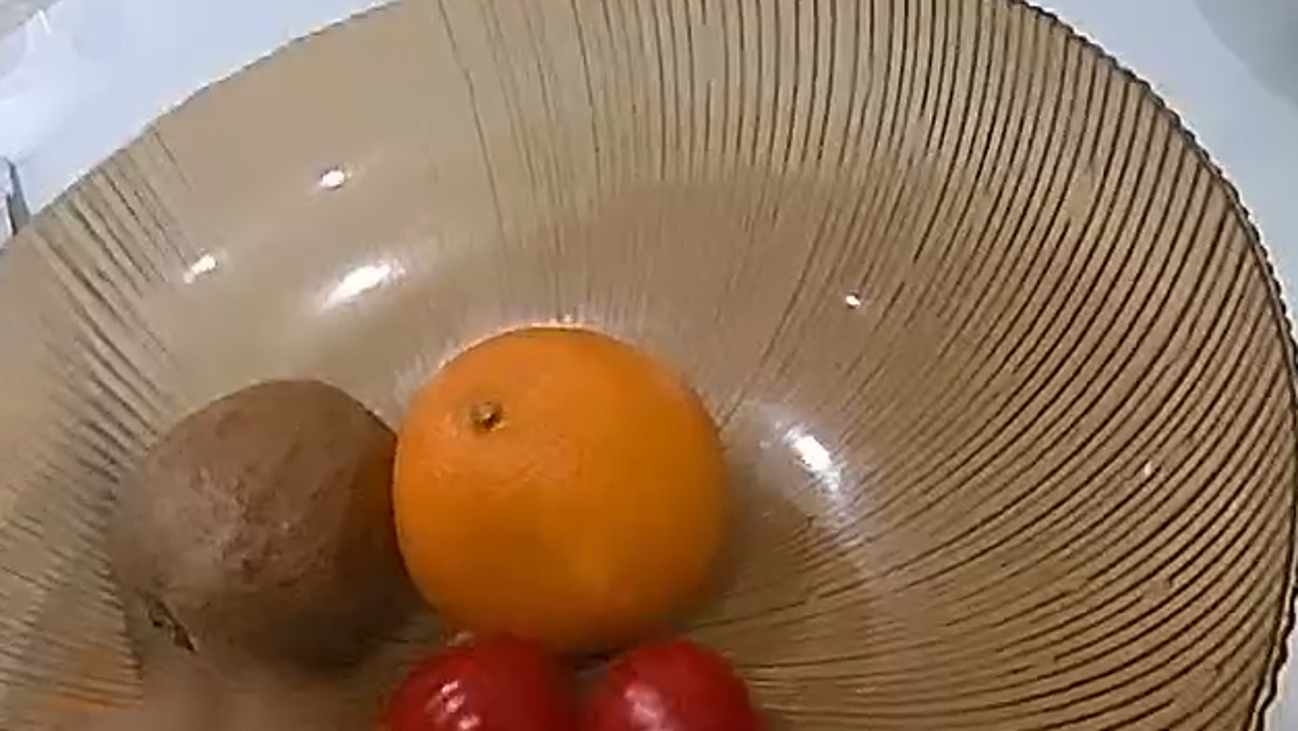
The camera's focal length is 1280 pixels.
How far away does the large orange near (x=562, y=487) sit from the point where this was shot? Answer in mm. About 201 millimeters.
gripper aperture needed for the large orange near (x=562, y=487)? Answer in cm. 5.5 centimeters, roughly.
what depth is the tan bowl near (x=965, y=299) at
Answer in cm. 22.4 centimeters from the camera.
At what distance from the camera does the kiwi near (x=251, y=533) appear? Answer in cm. Somewhere near 22.0 centimeters.
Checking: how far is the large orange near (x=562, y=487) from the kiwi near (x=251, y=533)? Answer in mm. Around 62 millimeters, point to point.
